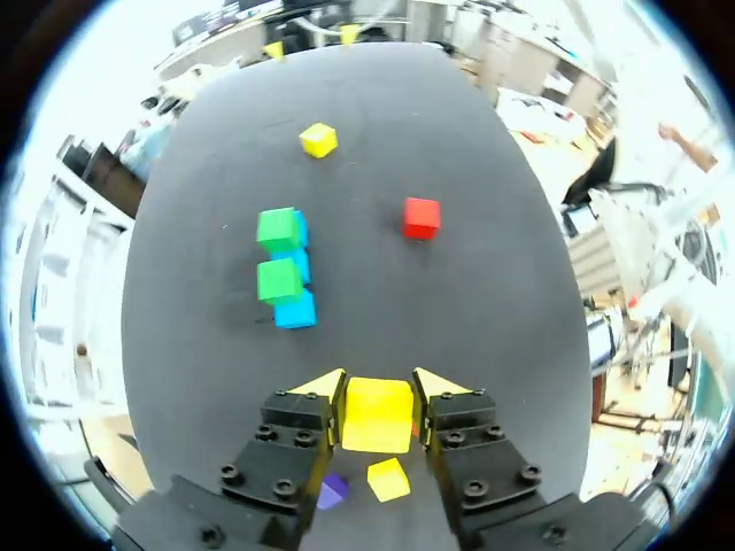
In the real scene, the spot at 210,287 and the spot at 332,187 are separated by 18.8 cm, point to point.
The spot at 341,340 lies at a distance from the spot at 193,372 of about 18.9 cm.
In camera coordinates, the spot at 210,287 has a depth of 23.4 cm.
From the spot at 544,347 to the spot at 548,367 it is 2.6 cm.
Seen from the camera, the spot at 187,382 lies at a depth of 20.2 cm.
